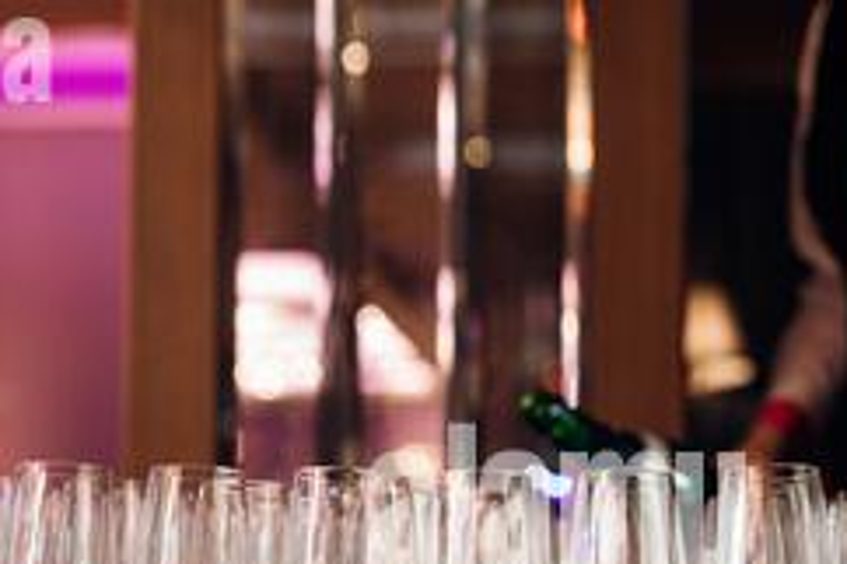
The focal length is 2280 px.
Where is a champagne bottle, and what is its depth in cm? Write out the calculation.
Position in the image: (603, 439)
Opposite edges: (519, 401), (715, 485)
Apparent size = √((715 - 519)² + (485 - 401)²) = 213 px
True size ≈ 13.6 cm
Distance = focal length × true size / apparent size = 2280 × 13.6 / 213 = 145.6 cm
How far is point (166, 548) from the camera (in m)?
1.051
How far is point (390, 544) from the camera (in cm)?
104.2
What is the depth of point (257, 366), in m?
2.248
